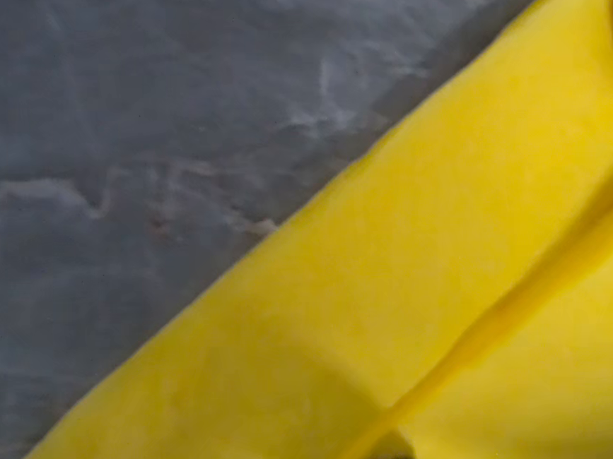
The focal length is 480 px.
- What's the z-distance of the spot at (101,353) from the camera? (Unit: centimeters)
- approximately 8.0cm
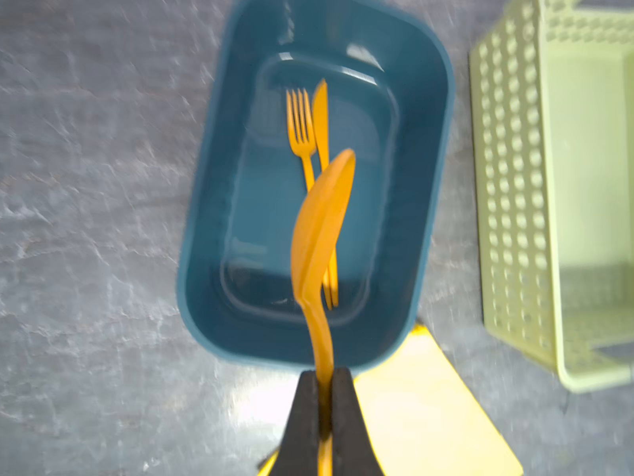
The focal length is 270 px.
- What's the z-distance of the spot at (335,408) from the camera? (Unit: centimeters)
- approximately 7.4cm
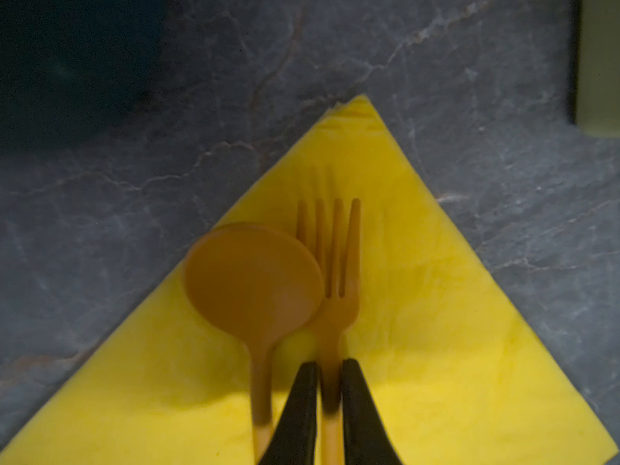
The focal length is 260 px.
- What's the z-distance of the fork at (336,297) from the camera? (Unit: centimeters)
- approximately 8.8cm
